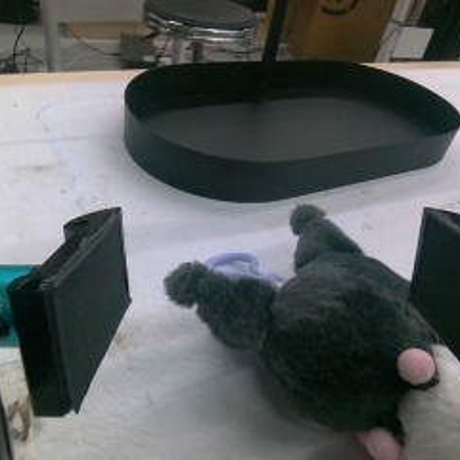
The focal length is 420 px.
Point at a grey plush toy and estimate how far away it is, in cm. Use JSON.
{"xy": [334, 330], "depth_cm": 13.3}
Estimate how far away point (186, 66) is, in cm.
33.9
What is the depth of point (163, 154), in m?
0.252
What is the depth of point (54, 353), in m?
0.071
